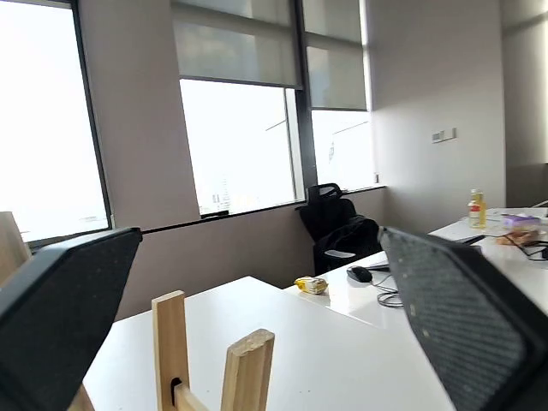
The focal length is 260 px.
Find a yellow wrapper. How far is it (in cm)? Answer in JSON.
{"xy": [312, 286], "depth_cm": 79.6}
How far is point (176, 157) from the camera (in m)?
1.541
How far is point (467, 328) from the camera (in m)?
0.055
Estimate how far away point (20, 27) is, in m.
1.253
